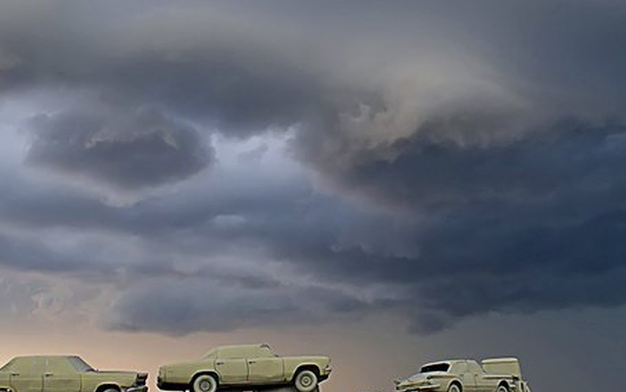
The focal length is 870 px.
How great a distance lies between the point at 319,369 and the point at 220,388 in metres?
3.57

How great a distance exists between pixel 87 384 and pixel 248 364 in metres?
5.68

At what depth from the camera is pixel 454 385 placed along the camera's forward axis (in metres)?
36.5

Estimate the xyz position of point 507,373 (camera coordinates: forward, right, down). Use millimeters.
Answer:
(40584, 9020, 8269)

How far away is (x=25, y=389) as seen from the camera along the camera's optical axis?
2980 cm

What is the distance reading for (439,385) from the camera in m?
36.1

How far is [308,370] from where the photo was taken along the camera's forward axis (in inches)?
1212

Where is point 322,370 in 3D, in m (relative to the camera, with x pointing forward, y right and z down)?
(30.96, 0.32, 6.27)

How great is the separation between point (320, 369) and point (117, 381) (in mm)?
7218

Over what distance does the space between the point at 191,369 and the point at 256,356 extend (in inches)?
92.8

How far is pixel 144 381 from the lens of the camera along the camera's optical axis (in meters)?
31.4

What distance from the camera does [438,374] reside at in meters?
36.9

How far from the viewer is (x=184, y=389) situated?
30217mm

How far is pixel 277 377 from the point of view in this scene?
30343mm

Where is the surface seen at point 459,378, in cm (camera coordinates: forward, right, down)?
(3686, 617, 777)

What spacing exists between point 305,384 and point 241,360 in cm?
246

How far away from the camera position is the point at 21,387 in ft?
98.0
